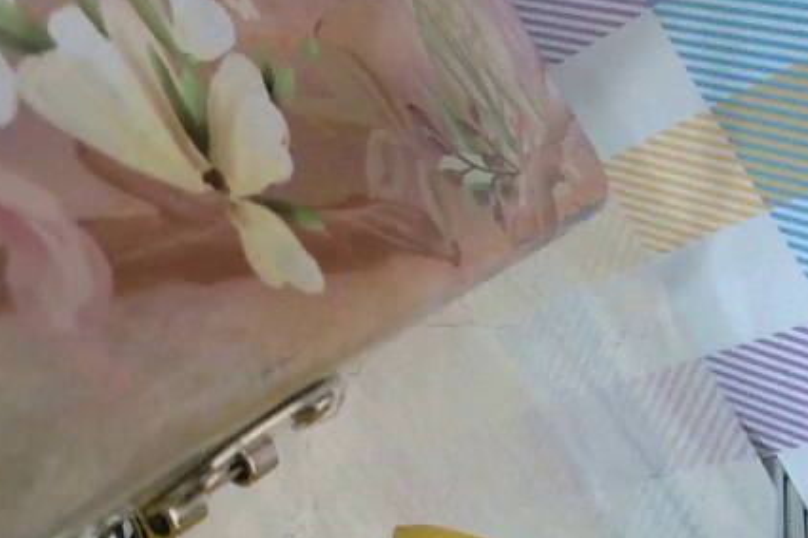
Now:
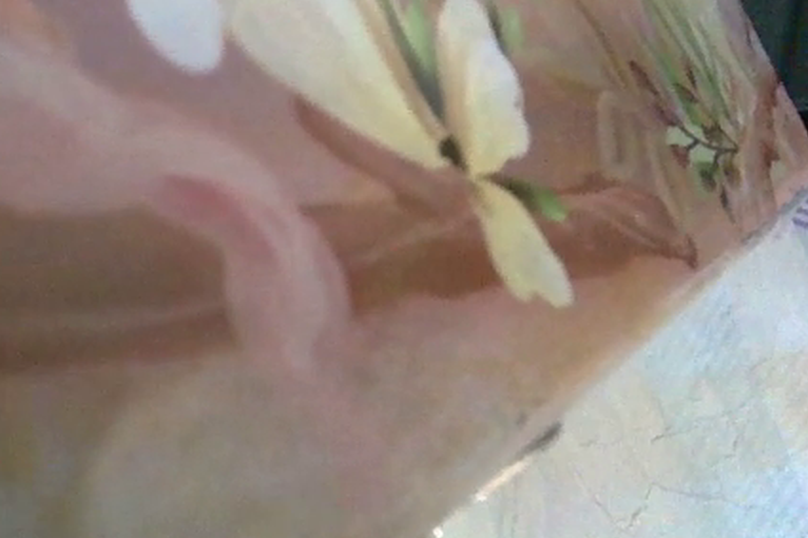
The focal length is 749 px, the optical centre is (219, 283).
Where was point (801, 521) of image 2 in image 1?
[557, 330]
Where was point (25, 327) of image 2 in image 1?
moved
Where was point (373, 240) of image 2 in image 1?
moved
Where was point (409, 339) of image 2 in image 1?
moved
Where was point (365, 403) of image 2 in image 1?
moved
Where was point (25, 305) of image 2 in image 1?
moved
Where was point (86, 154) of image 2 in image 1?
moved
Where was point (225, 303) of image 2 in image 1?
moved
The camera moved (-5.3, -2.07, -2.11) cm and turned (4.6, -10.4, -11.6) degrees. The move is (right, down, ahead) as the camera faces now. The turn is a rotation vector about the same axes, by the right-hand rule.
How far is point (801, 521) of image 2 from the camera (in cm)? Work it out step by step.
In image 1: (557, 330)
Lens distortion: too large to triangulate
Depth by eye ≈ 32.9 cm
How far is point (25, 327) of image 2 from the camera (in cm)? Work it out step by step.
In image 1: it moved, so can't triangulate
Depth by eye ≈ 4.8 cm
